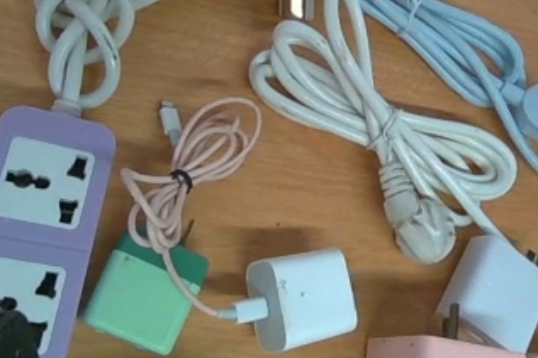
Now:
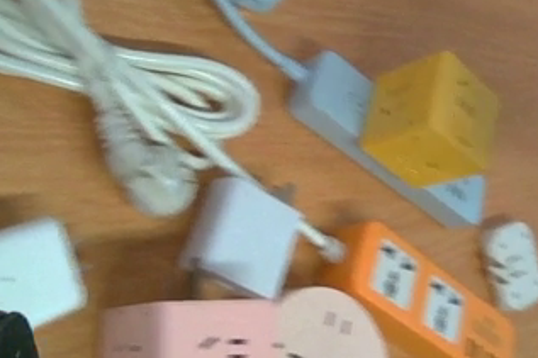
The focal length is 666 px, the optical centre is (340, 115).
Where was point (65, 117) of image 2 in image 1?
[351, 167]
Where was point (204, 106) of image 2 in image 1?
[468, 169]
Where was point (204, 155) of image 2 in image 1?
[466, 213]
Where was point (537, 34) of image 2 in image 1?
out of view
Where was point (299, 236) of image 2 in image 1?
out of view
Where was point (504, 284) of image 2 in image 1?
out of view
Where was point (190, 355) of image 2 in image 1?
out of view
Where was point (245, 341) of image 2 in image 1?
out of view
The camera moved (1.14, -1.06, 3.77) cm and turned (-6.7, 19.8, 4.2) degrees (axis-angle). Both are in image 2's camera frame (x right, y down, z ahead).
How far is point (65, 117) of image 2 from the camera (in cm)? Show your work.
In image 1: (351, 167)
Lens distortion: small
Corrected for the turn = (351, 167) rotated by (6.7, -19.8, -4.2) degrees = (114, 97)
Shift in x = 114 - 65 = 49 px
Pixels from centre = 114 - 340 = -226 px
Depth = (focal length × move right - pixels from centre × move ahead) / shift = (666 × 1.14 - (-226) × 3.77) / 49 = (759.24 - (-852.02)) / 49 = 1611.26 / 49 = 32.9 cm
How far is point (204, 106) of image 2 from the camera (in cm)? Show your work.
In image 1: (468, 169)
Lens distortion: small
Corrected for the turn = (468, 169) rotated by (6.7, -19.8, -4.2) degrees = (236, 89)
Shift in x = 236 - 204 = 32 px
Pixels from centre = 236 - 340 = -104 px
Depth = (focal length × move right - pixels from centre × move ahead) / shift = (666 × 1.14 - (-104) × 3.77) / 32 = (759.24 - (-392.08)) / 32 = 1151.32 / 32 = 36.0 cm
